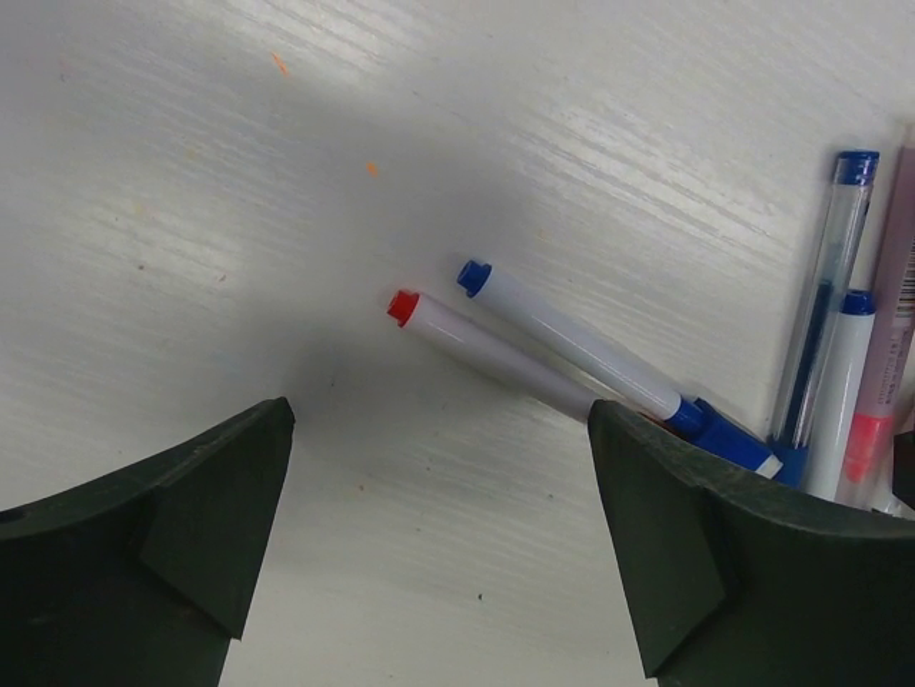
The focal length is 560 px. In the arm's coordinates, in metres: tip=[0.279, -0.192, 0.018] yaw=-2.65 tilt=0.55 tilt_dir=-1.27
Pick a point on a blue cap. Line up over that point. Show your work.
Blue cap: pixel (857, 304)
Spot straight below the gripper: (437, 399)
Offset right in the image ≈ 0.113 m
Offset up in the image ≈ 0.025 m
Image right, in the arm's axes = (cos(yaw), sin(yaw)) = (cos(-2.65), sin(-2.65)) = (-0.882, -0.472)
Image up, in the arm's axes = (-sin(yaw), cos(yaw)) = (0.472, -0.882)
Move = offset right × image right + offset up × image up = 0.113 × (-0.882, -0.472) + 0.025 × (0.472, -0.882) = (-0.088, -0.075) m
Goal = tip + move = (0.279, -0.192) + (-0.088, -0.075) = (0.191, -0.267) m
Length of the move = √((-0.088)² + (-0.075)²) = 0.116 m
Already lined up (within 0.02 m)? 0.116 ≥ 0.02, so no
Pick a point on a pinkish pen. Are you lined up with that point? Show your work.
Pinkish pen: pixel (887, 344)
Spot straight below the gripper: (437, 399)
Offset right in the image ≈ 0.124 m
Offset up in the image ≈ 0.014 m
Image right, in the arm's axes = (cos(yaw), sin(yaw)) = (cos(-2.65), sin(-2.65)) = (-0.882, -0.472)
Image up, in the arm's axes = (-sin(yaw), cos(yaw)) = (0.472, -0.882)
Move = offset right × image right + offset up × image up = 0.124 × (-0.882, -0.472) + 0.014 × (0.472, -0.882) = (-0.103, -0.071) m
Goal = tip + move = (0.279, -0.192) + (-0.103, -0.071) = (0.176, -0.263) m
Length of the move = √((-0.103)² + (-0.071)²) = 0.125 m
Lined up (within 0.02 m)? 0.125 ≥ 0.02, so no
